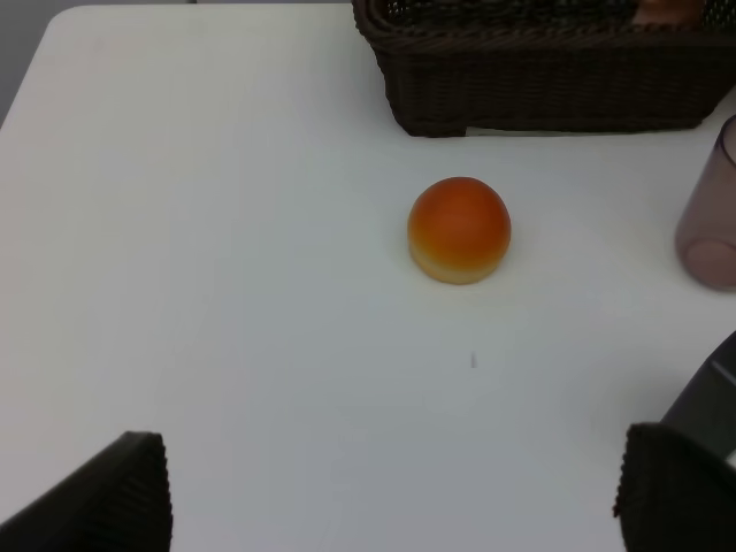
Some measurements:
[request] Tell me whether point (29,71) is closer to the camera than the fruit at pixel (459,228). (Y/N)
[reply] N.
